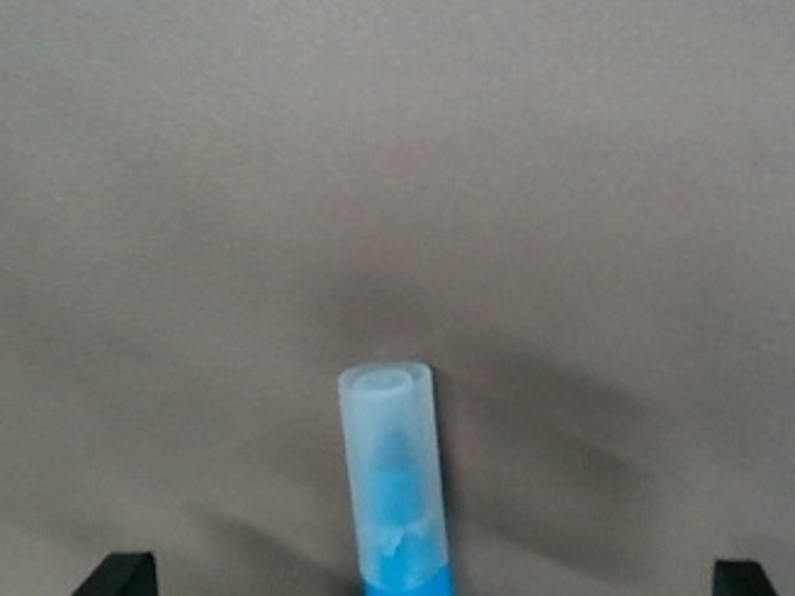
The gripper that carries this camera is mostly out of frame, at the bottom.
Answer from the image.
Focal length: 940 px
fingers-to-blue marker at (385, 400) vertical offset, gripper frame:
3.4 cm up
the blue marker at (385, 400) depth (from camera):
15.7 cm
